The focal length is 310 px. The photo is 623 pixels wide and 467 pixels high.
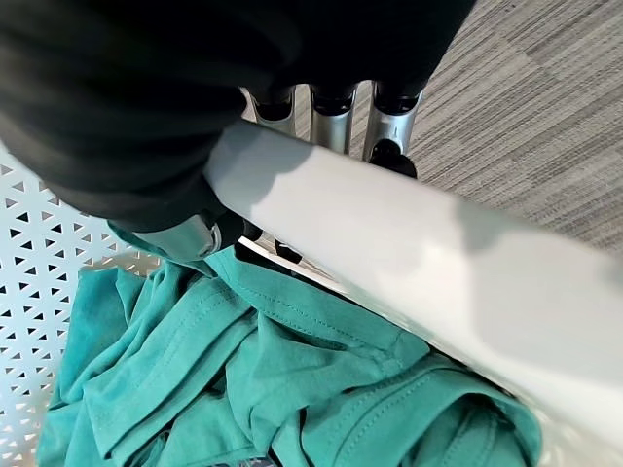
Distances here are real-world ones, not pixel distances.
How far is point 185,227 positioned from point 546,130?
2.690ft

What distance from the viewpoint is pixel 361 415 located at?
0.416ft

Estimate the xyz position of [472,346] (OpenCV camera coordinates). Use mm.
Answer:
(38, 22, 67)

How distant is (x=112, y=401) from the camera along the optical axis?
0.168m

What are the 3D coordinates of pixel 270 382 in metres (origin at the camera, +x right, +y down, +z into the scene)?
(-0.012, 0.062, 0.141)

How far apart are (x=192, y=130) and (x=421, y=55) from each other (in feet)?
0.190

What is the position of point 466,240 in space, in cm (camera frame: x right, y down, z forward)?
(3.7, -0.2, 6.7)

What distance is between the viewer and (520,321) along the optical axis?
0.062 m

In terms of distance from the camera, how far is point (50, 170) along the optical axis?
6.0 cm

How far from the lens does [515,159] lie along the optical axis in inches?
26.40

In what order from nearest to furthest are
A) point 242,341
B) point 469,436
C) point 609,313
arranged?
point 609,313
point 469,436
point 242,341

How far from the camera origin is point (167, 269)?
18.7cm

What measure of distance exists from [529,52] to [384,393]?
92.3cm

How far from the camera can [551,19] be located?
2.282 feet

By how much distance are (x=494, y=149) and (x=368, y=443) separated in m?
0.776

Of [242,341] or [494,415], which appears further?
[242,341]

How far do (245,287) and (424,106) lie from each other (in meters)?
0.875

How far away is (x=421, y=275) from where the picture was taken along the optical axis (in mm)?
70

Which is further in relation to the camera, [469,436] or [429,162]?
[429,162]

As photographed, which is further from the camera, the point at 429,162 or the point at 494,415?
the point at 429,162

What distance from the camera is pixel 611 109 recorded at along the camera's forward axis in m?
0.588

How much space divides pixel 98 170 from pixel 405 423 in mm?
132

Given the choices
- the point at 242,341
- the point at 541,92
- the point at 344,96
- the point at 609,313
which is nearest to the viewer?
the point at 609,313
